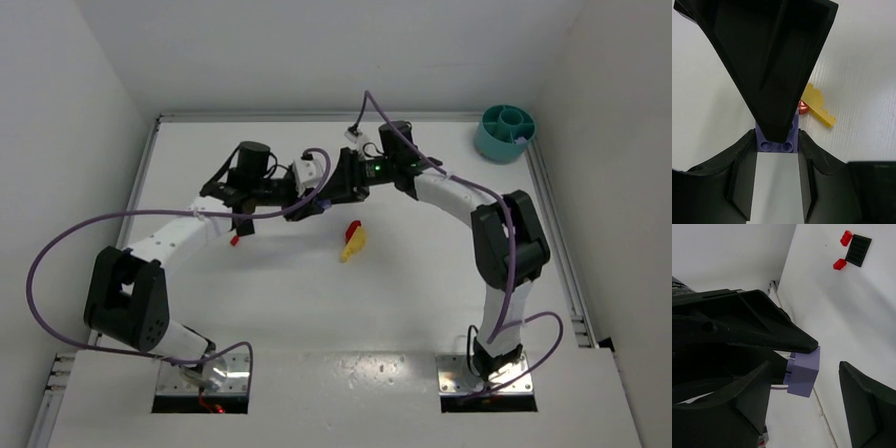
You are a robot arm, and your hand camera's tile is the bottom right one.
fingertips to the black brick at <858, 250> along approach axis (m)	0.253
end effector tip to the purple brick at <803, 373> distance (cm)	1.4
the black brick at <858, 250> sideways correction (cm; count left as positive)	-9.5
